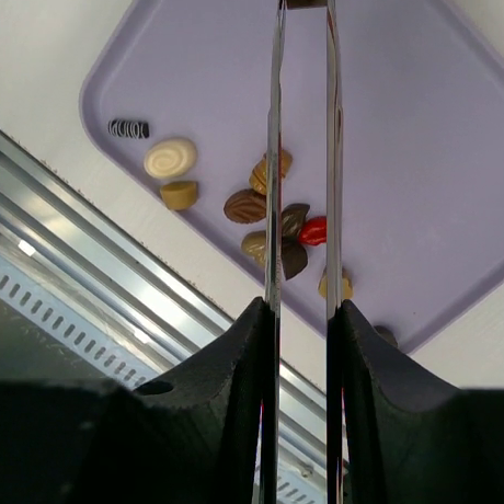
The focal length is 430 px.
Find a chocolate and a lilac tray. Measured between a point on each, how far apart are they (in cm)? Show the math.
Chocolate: at (245, 208), depth: about 30.1 cm
Lilac tray: at (465, 179), depth: about 29.5 cm
Gap in the image plane: about 15.3 cm
Depth gap = 30.1 - 29.5 = 0.6 cm
Distance = sqrt(gap in the image plane^2 + depth gap^2) = sqrt(15.3^2 + 0.6^2) = 15.3 cm
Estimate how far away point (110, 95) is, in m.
0.295
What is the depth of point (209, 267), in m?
0.342
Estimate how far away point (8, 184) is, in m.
0.330
